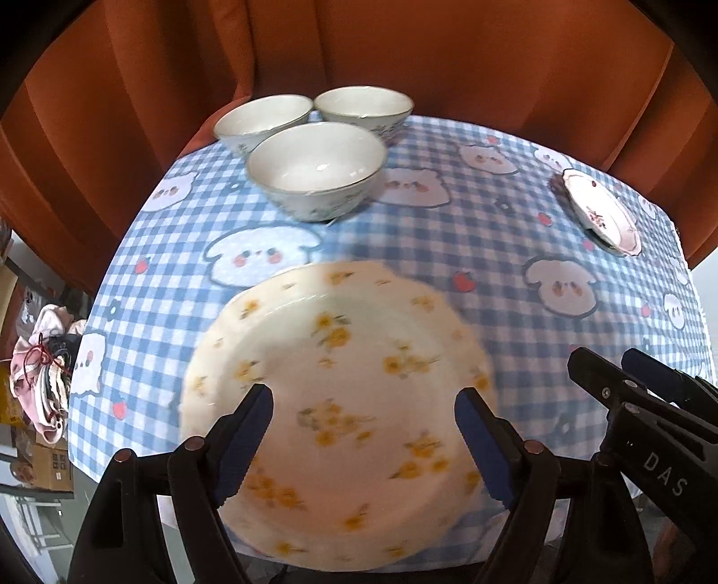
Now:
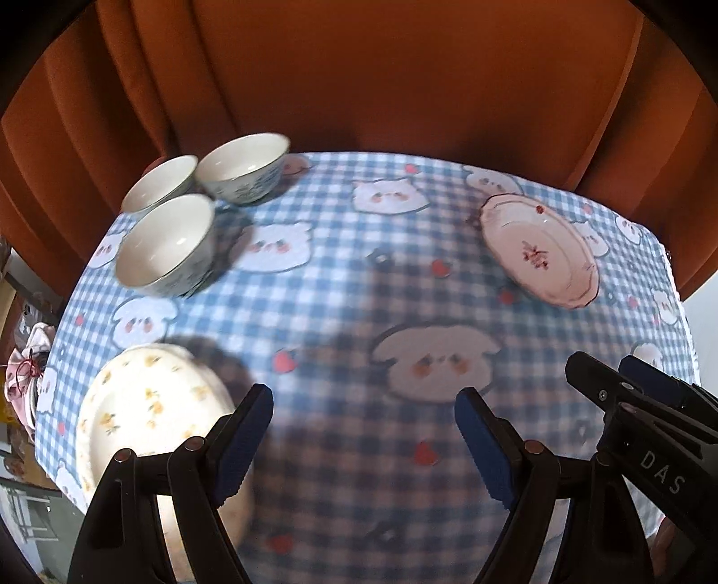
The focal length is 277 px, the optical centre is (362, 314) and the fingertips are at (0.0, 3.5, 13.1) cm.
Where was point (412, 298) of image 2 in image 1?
[536, 239]
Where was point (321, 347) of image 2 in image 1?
[489, 271]
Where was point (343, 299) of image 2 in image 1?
[490, 234]
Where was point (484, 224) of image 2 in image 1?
[568, 189]
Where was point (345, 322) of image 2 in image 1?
[499, 253]
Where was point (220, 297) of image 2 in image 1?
[373, 225]
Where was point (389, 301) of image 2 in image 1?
[523, 240]
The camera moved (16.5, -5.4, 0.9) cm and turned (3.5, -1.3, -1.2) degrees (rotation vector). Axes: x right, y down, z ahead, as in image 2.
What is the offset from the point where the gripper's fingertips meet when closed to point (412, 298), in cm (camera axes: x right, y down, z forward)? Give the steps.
Same point in image 1: (536, 239)
Lens distortion: too large to triangulate
Depth by eye ≈ 26.2 cm
Right of the camera = (x - centre x) * depth / focal length = (412 - 362) * 26.2 / 277 = 4.7 cm
Down from the camera = (y - centre y) * depth / focal length = (298 - 314) * 26.2 / 277 = -1.5 cm
From the fingertips = (right, down, depth) - fingertips = (4.7, -1.5, 26.2) - (0.0, 3.5, 13.1) = (4.7, -5.0, 13.1) cm
Would closing now pinch that exact spot? no
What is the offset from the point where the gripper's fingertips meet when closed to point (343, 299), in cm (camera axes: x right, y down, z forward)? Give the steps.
Same point in image 1: (490, 234)
Lens distortion: too large to triangulate
Depth by eye ≈ 26.1 cm
Right of the camera = (x - centre x) * depth / focal length = (343 - 362) * 26.1 / 277 = -1.8 cm
Down from the camera = (y - centre y) * depth / focal length = (299 - 314) * 26.1 / 277 = -1.4 cm
From the fingertips = (right, down, depth) - fingertips = (-1.8, -1.4, 26.1) - (0.0, 3.5, 13.1) = (-1.8, -4.9, 13.0) cm
Would closing now pinch that exact spot? no
